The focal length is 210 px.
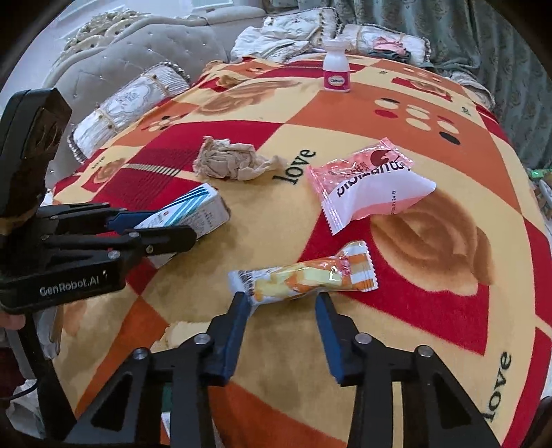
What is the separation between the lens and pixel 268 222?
0.536 ft

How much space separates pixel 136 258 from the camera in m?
0.10

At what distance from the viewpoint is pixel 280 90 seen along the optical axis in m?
0.32

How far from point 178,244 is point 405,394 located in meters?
0.15

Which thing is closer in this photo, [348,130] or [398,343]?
[398,343]

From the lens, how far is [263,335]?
0.391ft

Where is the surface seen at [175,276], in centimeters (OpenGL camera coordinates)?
(-7.9, -2.4, -15.1)

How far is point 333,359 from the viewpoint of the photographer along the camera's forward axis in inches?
2.93

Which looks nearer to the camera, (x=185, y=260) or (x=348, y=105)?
(x=185, y=260)

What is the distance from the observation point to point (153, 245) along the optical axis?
11.2 cm

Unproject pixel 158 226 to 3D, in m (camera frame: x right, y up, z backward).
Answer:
(-0.081, 0.013, -0.129)

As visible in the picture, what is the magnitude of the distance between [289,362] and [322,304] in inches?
1.57

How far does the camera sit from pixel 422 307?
109 mm

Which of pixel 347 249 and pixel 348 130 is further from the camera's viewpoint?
pixel 348 130

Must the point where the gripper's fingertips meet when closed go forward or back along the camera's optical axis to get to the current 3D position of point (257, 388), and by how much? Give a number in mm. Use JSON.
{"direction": "back", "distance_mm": 27}

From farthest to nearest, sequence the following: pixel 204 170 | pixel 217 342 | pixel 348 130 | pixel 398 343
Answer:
pixel 348 130, pixel 204 170, pixel 398 343, pixel 217 342

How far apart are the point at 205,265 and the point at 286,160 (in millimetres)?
129

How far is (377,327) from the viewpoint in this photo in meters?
0.11

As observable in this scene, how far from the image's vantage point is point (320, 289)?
4.70 inches

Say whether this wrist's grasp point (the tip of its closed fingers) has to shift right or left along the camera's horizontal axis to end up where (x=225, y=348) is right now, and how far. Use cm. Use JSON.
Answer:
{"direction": "left", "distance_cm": 2.2}

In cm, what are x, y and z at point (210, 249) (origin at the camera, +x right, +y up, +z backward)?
(-5.2, -0.3, -15.9)

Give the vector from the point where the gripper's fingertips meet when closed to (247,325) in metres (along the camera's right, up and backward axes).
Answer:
(-0.020, -0.013, 0.005)

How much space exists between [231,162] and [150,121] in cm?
62.9

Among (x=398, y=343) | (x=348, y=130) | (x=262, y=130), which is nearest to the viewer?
(x=398, y=343)

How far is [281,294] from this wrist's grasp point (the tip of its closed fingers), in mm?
15

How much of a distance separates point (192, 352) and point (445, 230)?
0.19m

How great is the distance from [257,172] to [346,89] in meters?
0.28
